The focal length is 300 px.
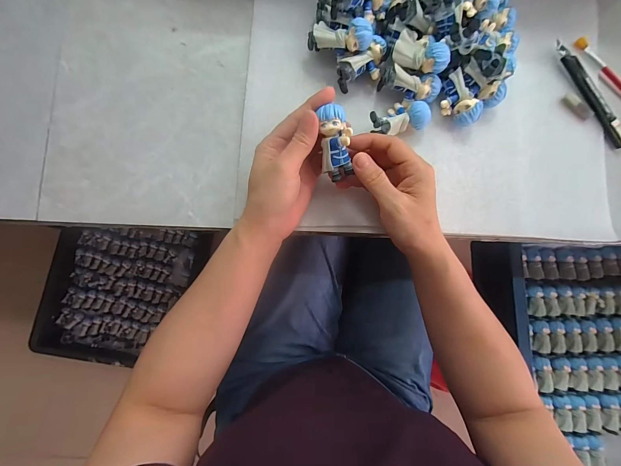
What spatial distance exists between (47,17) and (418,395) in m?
0.66

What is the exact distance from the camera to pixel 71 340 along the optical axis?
0.91 meters

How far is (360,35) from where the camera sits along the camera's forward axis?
0.29 m

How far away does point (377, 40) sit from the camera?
30.8cm

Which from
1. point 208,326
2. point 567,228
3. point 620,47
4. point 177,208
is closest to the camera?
point 208,326

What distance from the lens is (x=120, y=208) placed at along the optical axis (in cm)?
29.3

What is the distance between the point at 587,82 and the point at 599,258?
391 mm

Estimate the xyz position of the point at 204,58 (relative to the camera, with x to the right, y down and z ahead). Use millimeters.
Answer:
(-114, -186, 321)

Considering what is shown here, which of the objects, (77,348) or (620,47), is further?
(77,348)

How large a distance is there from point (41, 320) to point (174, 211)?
0.92m

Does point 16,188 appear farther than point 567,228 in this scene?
No

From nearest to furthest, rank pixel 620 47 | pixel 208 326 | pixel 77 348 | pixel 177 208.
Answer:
pixel 208 326 → pixel 177 208 → pixel 620 47 → pixel 77 348

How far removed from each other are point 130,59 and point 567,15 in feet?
1.64

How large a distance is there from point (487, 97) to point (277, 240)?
26.9cm

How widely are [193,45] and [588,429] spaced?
2.765ft

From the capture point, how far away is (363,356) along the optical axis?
0.48 m

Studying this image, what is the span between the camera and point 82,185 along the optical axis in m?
0.29

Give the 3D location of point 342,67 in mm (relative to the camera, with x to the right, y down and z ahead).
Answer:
(33, -169, 307)

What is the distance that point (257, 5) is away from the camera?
12.92 inches

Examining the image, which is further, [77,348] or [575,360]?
[77,348]

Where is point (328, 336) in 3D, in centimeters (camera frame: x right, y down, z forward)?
(2.8, 16.7, 47.8)

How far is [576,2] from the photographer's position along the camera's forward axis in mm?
357

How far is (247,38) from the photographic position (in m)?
0.33
